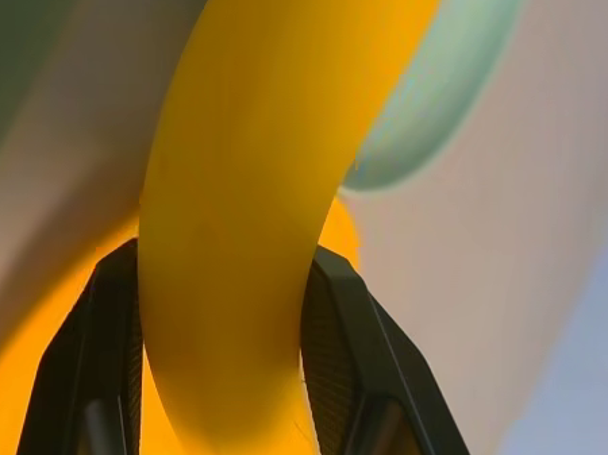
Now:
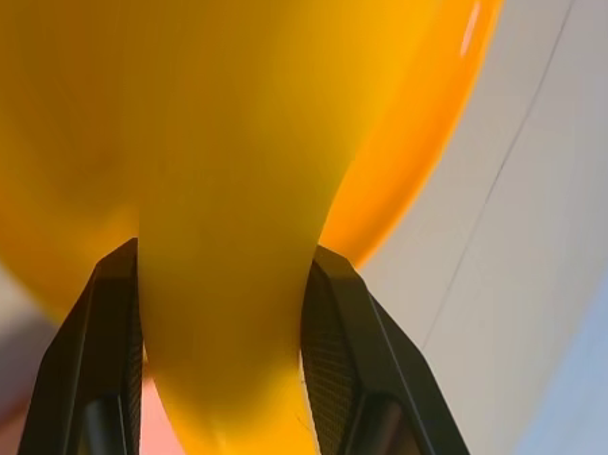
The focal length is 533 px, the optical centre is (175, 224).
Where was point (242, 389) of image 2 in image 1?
moved
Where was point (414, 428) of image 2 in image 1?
on the gripper
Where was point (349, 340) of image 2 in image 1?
on the gripper
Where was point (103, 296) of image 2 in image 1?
on the gripper
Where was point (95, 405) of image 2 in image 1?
on the gripper
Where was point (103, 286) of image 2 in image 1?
on the gripper
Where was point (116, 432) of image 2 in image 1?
on the gripper
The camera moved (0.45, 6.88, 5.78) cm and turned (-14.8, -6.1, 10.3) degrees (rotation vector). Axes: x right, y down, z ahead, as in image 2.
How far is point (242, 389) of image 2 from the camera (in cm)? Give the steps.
In image 1: it moved, so can't triangulate
Depth ≈ 10.7 cm
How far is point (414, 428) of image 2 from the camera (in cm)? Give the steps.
In image 1: it moves with the camera, so can't triangulate
Depth ≈ 7.5 cm
